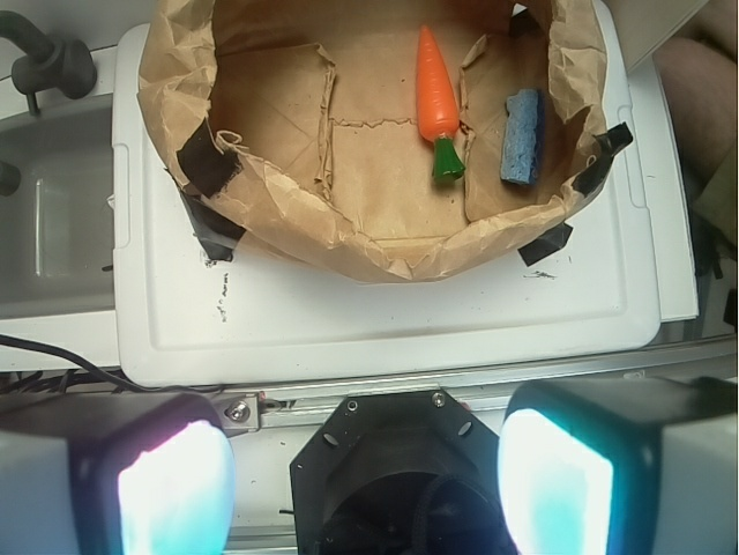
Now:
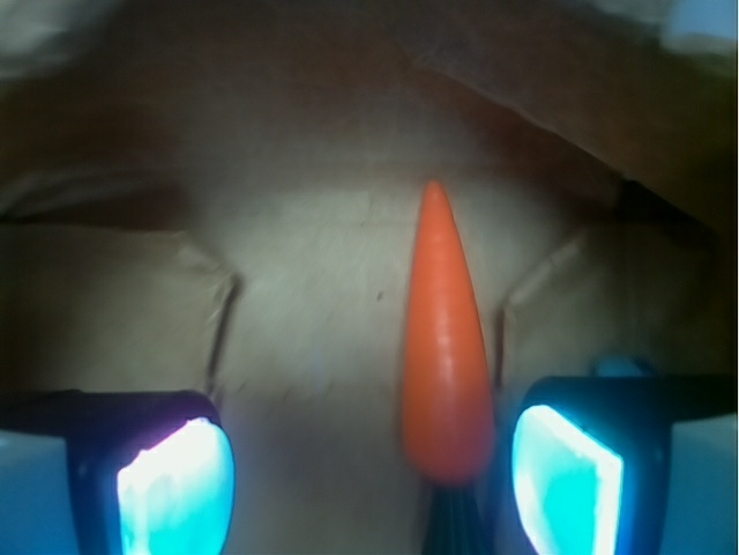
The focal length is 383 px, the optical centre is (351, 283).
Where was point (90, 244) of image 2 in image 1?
[262, 63]
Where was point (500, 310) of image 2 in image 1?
[459, 79]
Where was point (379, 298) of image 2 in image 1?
[402, 79]
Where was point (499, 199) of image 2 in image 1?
[454, 32]
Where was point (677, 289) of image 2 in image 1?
[539, 60]
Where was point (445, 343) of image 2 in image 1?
[434, 81]
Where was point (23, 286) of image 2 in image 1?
[227, 86]
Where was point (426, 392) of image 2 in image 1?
[427, 106]
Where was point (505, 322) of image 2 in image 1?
[461, 84]
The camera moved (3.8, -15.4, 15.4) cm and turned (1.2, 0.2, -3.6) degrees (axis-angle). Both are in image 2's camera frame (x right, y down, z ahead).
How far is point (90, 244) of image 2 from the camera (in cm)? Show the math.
Match in image 1: (262, 63)
Lens distortion: too large to triangulate
Depth by eye ≈ 13.7 cm
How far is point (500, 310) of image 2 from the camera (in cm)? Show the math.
Match in image 1: (459, 79)
Lens distortion: small
With the camera's turn undone = (459, 79) rotated by (-1.2, -0.2, 3.6) degrees = (469, 96)
Parallax in y = 96 − 310 = -214 px
Pixels from centre = 96 − 283 = -187 px
Depth = (focal length × move down − pixels from centre × move ahead) / parallax = (383 × (-15.4) − (-187) × 15.4) / (-214) = (-5898.2 − (-2879.8)) / (-214) = -3018.4 / (-214) = 14.1 cm
